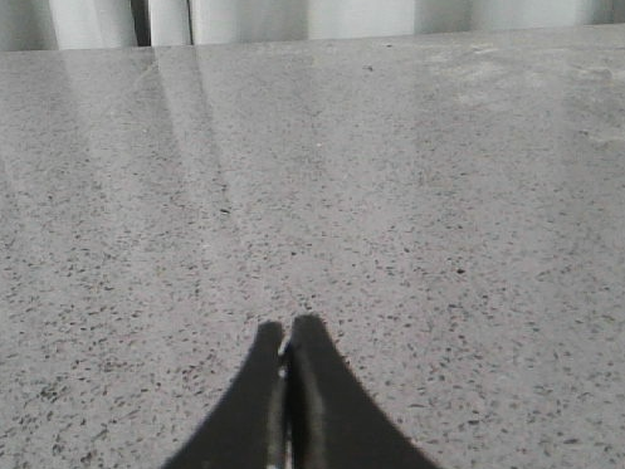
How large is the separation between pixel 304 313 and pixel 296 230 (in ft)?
0.213

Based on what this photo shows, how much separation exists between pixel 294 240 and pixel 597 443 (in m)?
0.152

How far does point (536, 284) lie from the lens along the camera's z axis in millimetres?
261

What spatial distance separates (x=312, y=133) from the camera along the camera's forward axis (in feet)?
1.350

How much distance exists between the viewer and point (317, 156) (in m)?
0.381

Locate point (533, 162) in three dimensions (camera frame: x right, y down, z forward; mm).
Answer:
(126, -41, 357)

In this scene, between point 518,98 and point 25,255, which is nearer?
point 25,255

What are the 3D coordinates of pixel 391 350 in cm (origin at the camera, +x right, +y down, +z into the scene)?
(2.9, 4.2, 23.1)

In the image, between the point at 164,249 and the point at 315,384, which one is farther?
the point at 164,249

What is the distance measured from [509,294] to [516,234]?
47 mm

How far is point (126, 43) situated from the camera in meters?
0.642

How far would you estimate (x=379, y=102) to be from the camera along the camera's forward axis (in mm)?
457

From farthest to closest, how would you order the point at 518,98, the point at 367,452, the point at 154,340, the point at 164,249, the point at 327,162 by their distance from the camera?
the point at 518,98
the point at 327,162
the point at 164,249
the point at 154,340
the point at 367,452

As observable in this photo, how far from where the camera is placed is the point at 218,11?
24.26 inches

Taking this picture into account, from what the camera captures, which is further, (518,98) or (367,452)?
(518,98)

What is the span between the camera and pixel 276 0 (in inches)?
24.17

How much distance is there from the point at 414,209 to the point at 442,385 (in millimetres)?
121

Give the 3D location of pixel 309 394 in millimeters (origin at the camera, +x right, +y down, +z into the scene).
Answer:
(0, 22, 88)

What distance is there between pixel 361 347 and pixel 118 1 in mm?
527

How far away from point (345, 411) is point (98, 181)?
316 millimetres

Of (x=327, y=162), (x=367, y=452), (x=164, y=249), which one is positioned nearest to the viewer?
(x=367, y=452)

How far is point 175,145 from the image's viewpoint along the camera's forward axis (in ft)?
1.332

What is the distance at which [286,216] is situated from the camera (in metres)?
0.317
